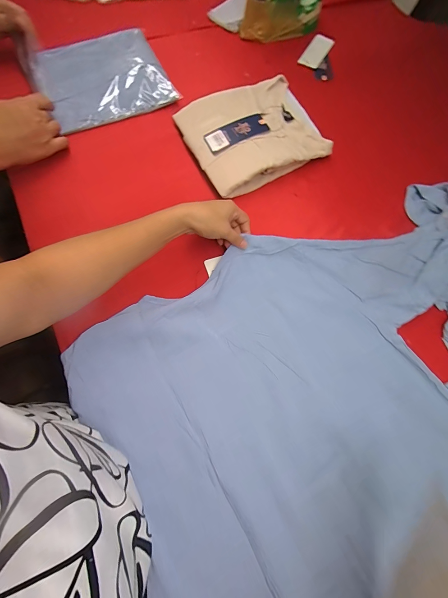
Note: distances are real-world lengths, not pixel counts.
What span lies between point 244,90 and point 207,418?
0.621 meters

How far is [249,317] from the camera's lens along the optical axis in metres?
0.434

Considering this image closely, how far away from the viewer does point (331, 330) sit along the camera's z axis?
0.439m

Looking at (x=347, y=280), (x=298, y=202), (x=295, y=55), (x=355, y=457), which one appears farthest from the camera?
(x=295, y=55)

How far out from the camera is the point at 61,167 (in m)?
0.491

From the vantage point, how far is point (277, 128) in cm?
50.7

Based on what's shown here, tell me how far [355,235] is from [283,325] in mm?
224

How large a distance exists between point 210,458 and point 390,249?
0.460 meters

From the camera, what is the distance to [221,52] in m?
0.623

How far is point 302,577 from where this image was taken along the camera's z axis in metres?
0.337

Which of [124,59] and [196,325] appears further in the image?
[124,59]

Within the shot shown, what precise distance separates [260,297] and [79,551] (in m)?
0.354

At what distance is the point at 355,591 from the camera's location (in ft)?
1.093

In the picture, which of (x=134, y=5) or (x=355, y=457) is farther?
(x=134, y=5)

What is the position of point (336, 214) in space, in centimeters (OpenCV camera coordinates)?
(21.4, -16.1, 50.8)

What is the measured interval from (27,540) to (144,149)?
59.1cm

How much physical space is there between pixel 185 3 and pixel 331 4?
0.371 m

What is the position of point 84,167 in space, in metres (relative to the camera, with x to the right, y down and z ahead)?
(-0.268, -0.254, 0.513)

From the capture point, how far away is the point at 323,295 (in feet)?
1.503

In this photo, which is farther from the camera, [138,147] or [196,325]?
[138,147]

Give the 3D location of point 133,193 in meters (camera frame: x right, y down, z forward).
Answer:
(-0.188, -0.220, 0.552)

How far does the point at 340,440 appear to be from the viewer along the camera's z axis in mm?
381

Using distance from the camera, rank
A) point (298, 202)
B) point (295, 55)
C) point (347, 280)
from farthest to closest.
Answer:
1. point (295, 55)
2. point (298, 202)
3. point (347, 280)
